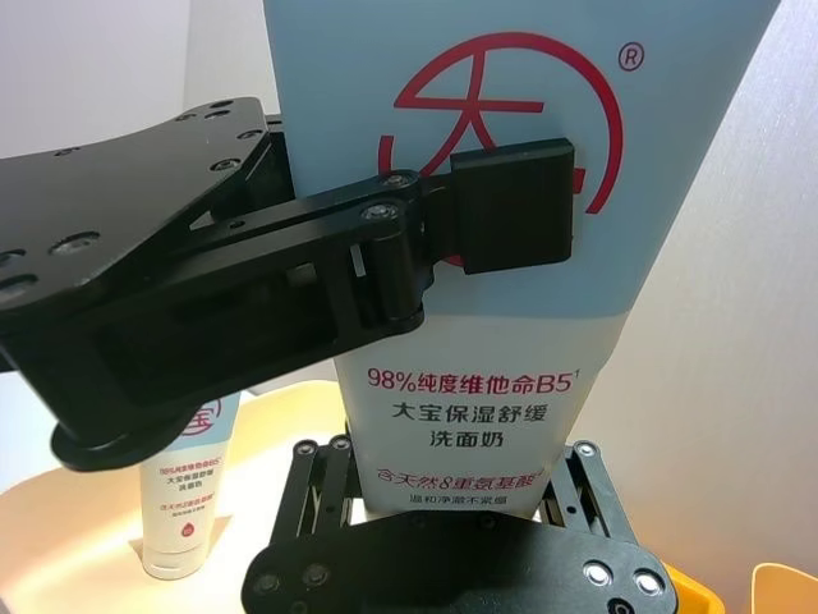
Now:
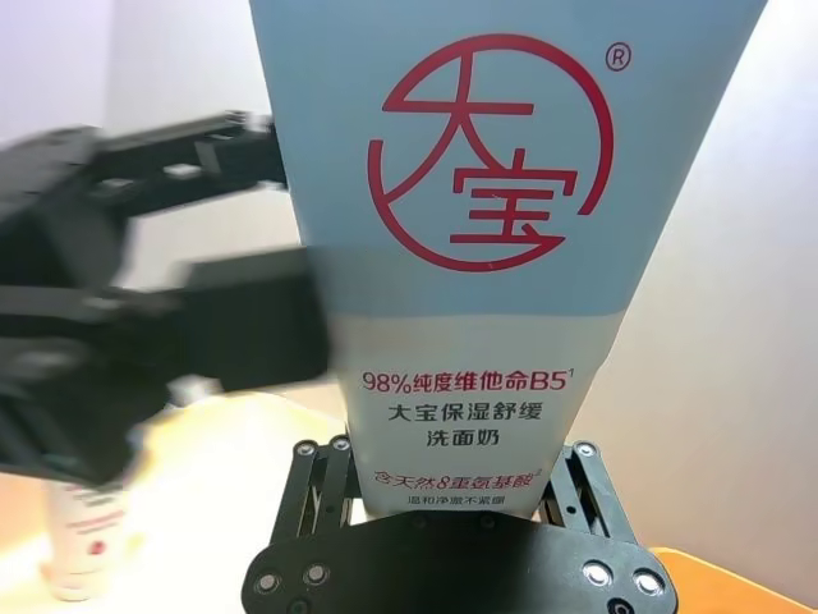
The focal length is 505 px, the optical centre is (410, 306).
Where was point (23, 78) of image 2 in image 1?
[109, 72]
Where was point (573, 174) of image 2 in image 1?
moved
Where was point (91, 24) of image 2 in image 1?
[170, 17]
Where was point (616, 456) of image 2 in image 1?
[718, 459]
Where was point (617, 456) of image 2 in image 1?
[719, 459]
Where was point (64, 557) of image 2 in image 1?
[155, 537]
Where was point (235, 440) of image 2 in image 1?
[307, 429]
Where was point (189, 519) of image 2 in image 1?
[267, 506]
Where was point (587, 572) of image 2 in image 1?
moved
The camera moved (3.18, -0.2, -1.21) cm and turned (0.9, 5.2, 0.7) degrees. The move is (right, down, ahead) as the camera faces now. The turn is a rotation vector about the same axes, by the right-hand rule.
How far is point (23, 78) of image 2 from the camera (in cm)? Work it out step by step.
Match in image 1: (109, 72)
Lens distortion: small
Without the rotation = (109, 72) rotated by (-0.9, -5.2, -0.7) degrees = (43, 72)
Disparity in x = 43 − 23 = 20 px
Pixels from centre = 43 − 410 = -367 px
Depth = (focal length × move right − pixels from centre × move ahead) ÷ disparity = (505 × 3.18 − (-367) × (-1.21)) ÷ 20 = (1605.9 − 444.07) ÷ 20 = 1161.83 ÷ 20 = 58.1 cm
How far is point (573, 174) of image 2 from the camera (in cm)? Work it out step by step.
Match in image 1: it moved, so can't triangulate
Depth by eye ≈ 8.0 cm
